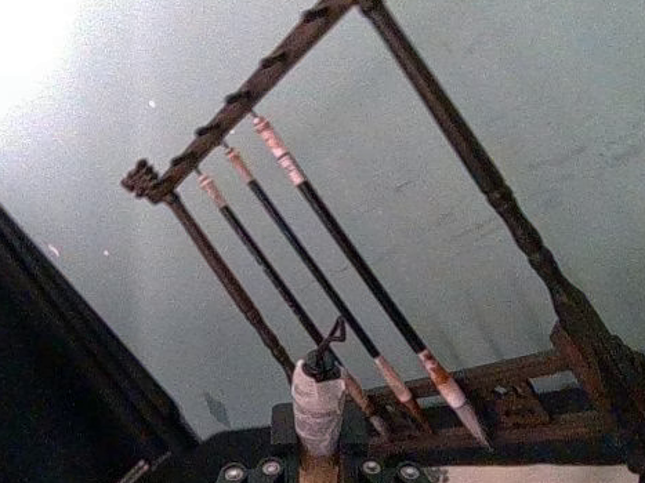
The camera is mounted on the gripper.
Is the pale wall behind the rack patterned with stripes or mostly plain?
Mostly plain
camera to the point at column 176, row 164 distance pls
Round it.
41 centimetres
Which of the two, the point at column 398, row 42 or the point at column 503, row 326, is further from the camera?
The point at column 503, row 326
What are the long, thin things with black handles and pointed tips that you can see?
Calligraphy brushes
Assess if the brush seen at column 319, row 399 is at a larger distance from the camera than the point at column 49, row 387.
No
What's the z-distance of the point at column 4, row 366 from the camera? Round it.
96 centimetres
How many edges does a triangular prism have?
Nine
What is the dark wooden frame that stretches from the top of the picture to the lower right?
A brush stand
